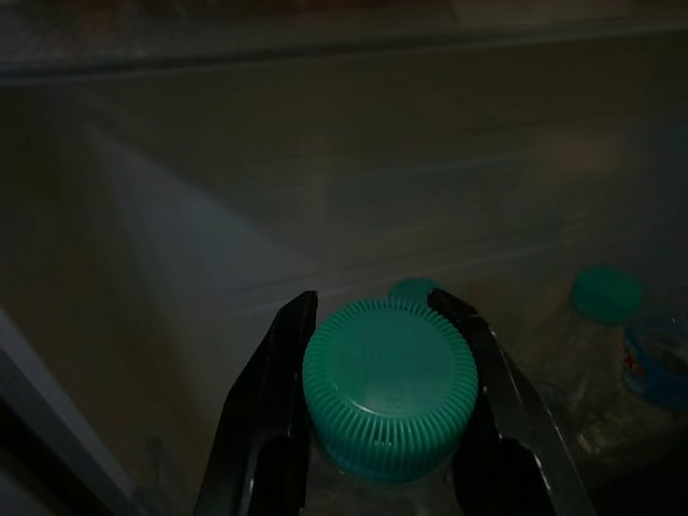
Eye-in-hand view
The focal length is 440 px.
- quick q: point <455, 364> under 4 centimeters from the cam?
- nope
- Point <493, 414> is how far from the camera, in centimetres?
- approx. 6.9 centimeters
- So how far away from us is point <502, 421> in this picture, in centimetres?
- approx. 6.8 centimeters
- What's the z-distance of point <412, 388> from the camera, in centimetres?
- approx. 7.0 centimeters
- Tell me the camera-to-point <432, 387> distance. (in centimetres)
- approx. 7.0 centimeters
